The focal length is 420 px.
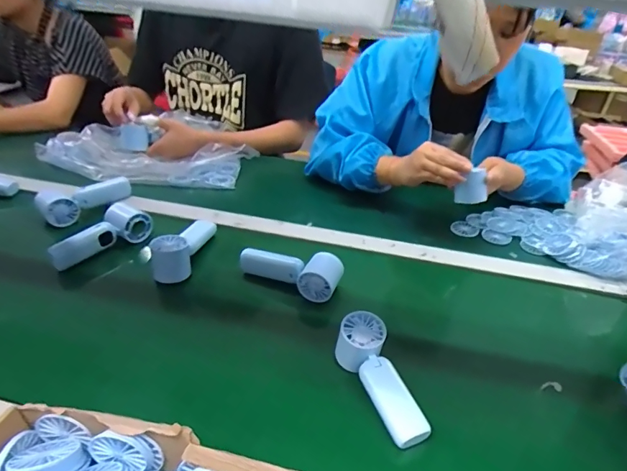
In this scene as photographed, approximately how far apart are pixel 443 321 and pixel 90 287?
68.4cm

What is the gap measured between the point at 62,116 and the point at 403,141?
0.833 metres

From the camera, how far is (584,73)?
92.49 inches

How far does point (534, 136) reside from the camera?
839 mm

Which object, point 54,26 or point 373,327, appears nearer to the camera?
point 373,327

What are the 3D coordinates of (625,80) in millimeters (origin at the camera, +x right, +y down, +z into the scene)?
(1677, -830, 2225)

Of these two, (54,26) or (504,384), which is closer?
(504,384)

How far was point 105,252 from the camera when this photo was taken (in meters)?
0.675

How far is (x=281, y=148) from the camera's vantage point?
3.515ft

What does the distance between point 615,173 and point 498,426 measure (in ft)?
1.930

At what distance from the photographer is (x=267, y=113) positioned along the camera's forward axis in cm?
110.9

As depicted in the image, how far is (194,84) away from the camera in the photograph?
3.613 feet

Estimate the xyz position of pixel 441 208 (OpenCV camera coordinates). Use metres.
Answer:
(0.257, -0.053, 0.833)

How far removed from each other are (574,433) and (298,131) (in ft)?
2.785

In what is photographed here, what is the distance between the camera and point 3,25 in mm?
1078

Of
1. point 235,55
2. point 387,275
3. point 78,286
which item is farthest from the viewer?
point 235,55

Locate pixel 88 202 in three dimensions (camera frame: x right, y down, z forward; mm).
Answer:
(-391, -57, 759)

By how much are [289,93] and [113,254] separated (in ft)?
1.976

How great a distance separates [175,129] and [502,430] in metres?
0.824

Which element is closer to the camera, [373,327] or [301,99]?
[373,327]

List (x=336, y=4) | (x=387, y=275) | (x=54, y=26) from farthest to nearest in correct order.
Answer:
(x=54, y=26), (x=387, y=275), (x=336, y=4)

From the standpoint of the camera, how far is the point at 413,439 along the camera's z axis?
1.354 ft

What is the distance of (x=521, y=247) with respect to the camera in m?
0.733
